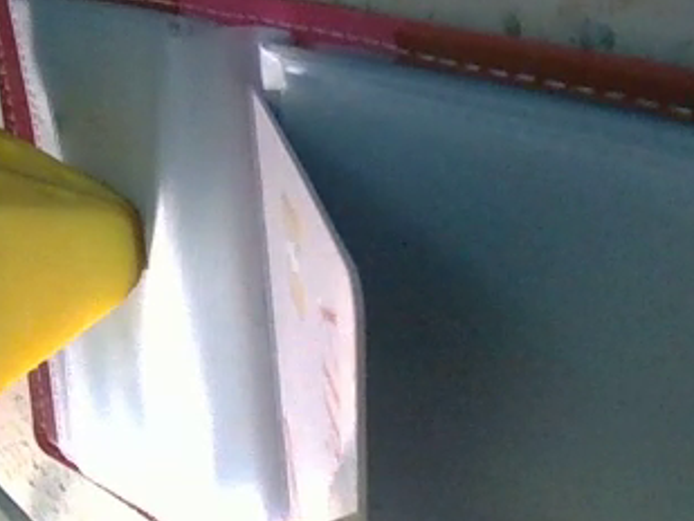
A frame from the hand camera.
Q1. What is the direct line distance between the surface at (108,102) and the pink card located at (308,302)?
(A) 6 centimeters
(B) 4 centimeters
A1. A

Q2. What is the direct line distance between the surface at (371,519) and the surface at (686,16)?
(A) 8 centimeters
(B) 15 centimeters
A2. A

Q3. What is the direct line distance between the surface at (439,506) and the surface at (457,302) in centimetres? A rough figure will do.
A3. 3 centimeters

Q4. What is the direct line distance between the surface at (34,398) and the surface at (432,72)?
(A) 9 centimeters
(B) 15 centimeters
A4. B

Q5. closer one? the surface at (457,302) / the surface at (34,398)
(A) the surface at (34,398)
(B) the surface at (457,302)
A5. B

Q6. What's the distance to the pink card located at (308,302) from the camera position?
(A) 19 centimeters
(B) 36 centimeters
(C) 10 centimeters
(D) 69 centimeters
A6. C

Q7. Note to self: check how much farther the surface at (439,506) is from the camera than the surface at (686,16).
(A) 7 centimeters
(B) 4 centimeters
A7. B

